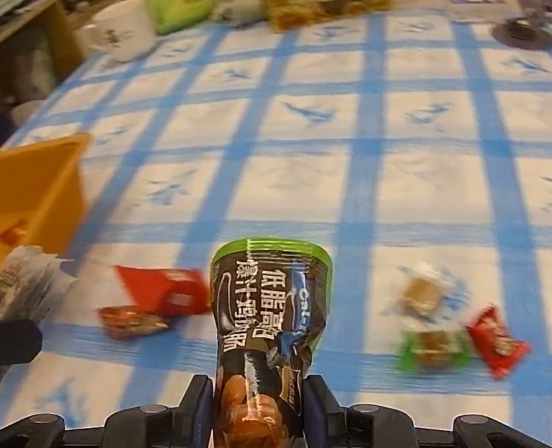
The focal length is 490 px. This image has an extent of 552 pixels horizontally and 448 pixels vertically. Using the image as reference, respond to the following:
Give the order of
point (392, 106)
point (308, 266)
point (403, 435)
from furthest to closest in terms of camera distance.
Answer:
1. point (392, 106)
2. point (308, 266)
3. point (403, 435)

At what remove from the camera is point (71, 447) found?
7.8 centimetres

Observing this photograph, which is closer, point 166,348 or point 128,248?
point 166,348

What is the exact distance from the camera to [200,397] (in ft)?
0.366

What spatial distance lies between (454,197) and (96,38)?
612 mm

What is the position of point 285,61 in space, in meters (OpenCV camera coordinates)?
(0.013, -0.203, 0.596)

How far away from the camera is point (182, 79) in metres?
0.617

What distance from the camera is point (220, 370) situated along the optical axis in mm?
136

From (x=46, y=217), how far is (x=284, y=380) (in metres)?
0.285

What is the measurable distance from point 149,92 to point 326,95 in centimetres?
23.9

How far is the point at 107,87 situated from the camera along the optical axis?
670 millimetres

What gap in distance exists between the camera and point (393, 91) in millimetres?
495

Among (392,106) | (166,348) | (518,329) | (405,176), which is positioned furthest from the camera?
(392,106)

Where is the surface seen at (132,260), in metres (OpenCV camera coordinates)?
(-0.115, 0.028, 0.385)

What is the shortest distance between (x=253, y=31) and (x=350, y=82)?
0.241 m

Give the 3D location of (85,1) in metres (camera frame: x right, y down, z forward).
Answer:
(-0.574, -0.699, 1.344)

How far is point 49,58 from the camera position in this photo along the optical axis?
1.287 meters

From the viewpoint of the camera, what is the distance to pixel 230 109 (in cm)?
53.2

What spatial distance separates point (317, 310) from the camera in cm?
15.5

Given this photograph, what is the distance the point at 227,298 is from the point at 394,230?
8.87 inches

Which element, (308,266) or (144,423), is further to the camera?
(308,266)

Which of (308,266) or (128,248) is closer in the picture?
(308,266)

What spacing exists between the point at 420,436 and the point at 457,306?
226 millimetres
